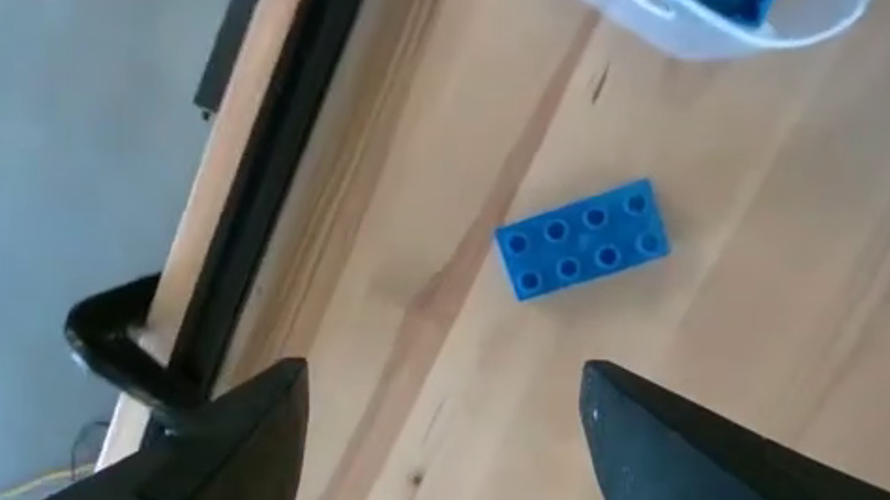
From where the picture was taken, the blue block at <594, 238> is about 0.246 metres away.
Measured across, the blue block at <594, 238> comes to 0.031 metres.
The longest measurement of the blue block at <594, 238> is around 0.063 metres.
